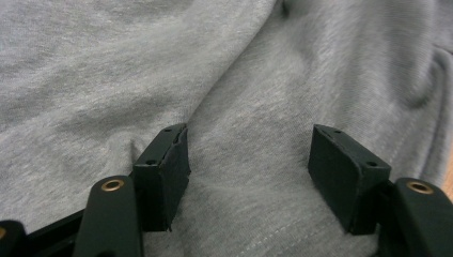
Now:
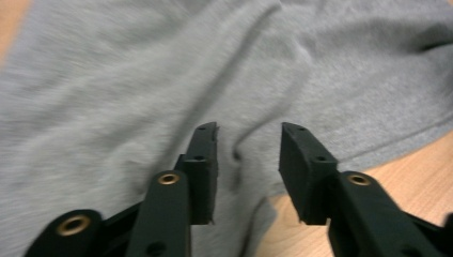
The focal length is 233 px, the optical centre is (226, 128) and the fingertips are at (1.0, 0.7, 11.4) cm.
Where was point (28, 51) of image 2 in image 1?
[4, 23]
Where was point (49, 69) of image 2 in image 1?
[31, 44]
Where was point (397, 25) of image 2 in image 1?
out of view
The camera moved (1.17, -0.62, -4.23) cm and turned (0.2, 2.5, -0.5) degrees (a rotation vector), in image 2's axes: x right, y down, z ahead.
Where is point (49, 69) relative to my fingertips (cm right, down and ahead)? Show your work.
In image 1: (31, 44)
Lens distortion: small
Without the rotation = (31, 44) rotated by (-0.2, -2.5, 0.5) degrees = (14, 40)
Disparity in x = 14 - 49 = -35 px
Pixels from centre = 14 - 226 = -212 px
Depth = (focal length * move right - pixels from centre * move ahead) / disparity = (233 * 1.17 - (-212) * (-4.23)) / (-35) = (272.61 - 896.76) / (-35) = -624.15 / (-35) = 17.8 cm
Right of the camera: about -13.7 cm
Down from the camera: about -4.6 cm
Offset = (right, down, depth) - fingertips = (-13.7, -4.6, 17.8) - (1.0, 0.7, 11.4) = (-14.7, -5.3, 6.4) cm
Would closing now pinch that exact spot? no
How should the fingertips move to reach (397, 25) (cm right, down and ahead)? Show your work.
In image 1: out of view, so can't triangulate
Estimated depth: about 23.0 cm
Right of the camera: about 17.1 cm
Down from the camera: about -10.3 cm
Offset = (right, down, depth) - fingertips = (17.1, -10.3, 23.0) - (1.0, 0.7, 11.4) = (16.1, -11.0, 11.6) cm
Would closing now pinch that exact spot? no
